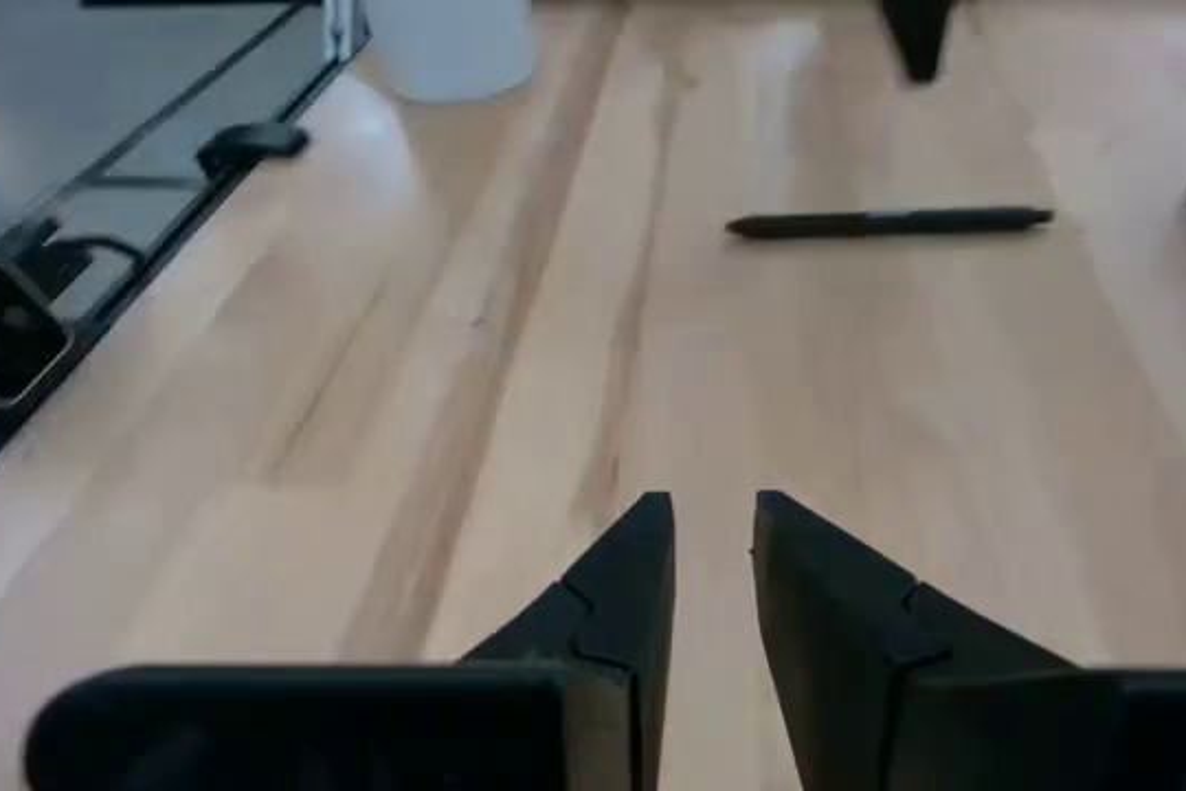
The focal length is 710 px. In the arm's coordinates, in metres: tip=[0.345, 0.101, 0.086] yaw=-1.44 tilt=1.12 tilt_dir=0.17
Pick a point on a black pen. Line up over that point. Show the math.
Black pen: pixel (1004, 218)
Where the gripper would land: (715, 740)
Offset right in the image ≈ 0.143 m
Offset up in the image ≈ 0.213 m
Image right, in the arm's axes = (cos(yaw), sin(yaw)) = (cos(-1.44), sin(-1.44)) = (0.130, -0.991)
Image up, in the arm's axes = (-sin(yaw), cos(yaw)) = (0.991, 0.130)
Move = offset right × image right + offset up × image up = 0.143 × (0.130, -0.991) + 0.213 × (0.991, 0.130) = (0.230, -0.114) m
New position = tip + move = (0.345, 0.101) + (0.230, -0.114) = (0.575, -0.013) m
Distance to move = √(0.230² + (-0.114)²) = 0.257 m
Lined up before the move (within 0.02 m)? 0.257 ≥ 0.02, so no
